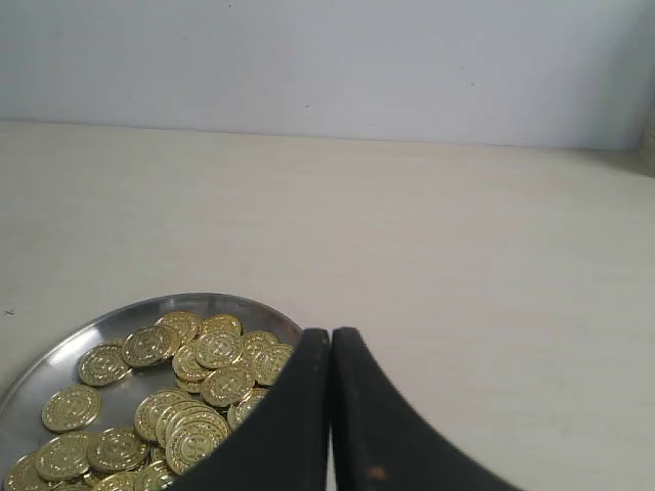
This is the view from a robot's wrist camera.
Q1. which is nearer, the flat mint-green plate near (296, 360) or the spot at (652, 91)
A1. not in frame

Q2. Compared with the spot at (192, 263), is the spot at (608, 206) farther from the camera? Yes or no?
A2. yes

